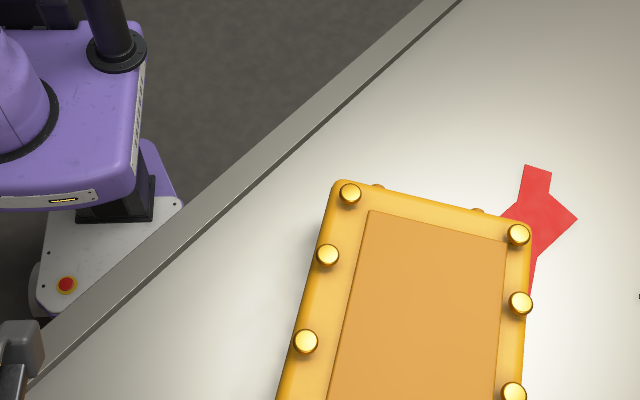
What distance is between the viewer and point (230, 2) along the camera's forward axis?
2.245 meters

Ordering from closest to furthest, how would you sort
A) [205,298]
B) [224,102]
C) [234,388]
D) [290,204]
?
[234,388]
[205,298]
[290,204]
[224,102]

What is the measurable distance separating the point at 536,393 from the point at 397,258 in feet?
0.983

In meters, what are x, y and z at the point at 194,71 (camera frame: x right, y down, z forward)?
(-0.432, -0.442, 2.075)

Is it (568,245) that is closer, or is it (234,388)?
(234,388)

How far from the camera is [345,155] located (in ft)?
3.462

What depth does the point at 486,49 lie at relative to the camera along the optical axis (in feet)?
3.942

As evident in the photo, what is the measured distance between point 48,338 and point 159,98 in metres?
1.288

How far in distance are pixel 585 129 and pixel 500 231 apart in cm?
39.8

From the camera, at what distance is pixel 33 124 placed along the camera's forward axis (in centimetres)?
81.8

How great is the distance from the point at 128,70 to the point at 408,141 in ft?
1.598

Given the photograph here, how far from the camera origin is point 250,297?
91.8 centimetres

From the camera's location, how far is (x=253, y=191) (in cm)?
100.7

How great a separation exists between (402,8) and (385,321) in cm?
177.7

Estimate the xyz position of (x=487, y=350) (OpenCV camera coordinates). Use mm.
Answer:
(212, 190, 763)

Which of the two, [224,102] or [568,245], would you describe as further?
[224,102]

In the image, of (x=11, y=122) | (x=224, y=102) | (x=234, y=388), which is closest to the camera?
(x=11, y=122)

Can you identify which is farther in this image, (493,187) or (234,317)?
(493,187)

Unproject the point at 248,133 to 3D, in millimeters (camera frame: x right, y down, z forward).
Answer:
(-233, -217, 1968)

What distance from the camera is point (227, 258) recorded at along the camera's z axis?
94.6 cm

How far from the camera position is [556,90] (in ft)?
3.815

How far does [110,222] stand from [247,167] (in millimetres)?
646

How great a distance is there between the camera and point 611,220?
3.381 feet
